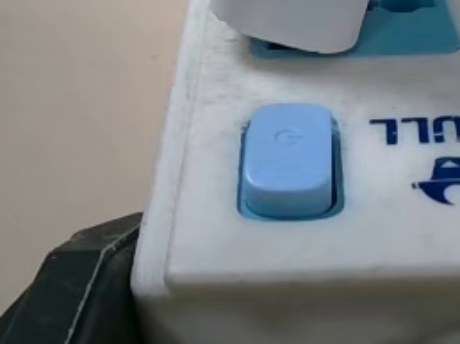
Not the length, the width: how wide is the blue switch located at <289, 138>? Reply in plain English.

1.1 centimetres wide.

What's the camera depth reading for the blue switch located at <289, 138>? Reply in plain English.

Depth: 8.8 centimetres.

